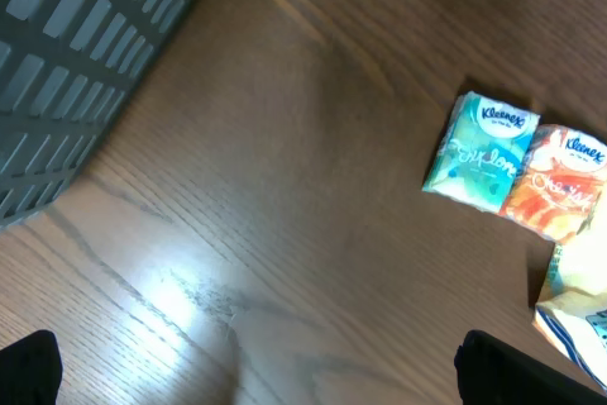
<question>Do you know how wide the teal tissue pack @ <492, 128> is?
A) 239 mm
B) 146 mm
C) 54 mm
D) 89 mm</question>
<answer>C</answer>
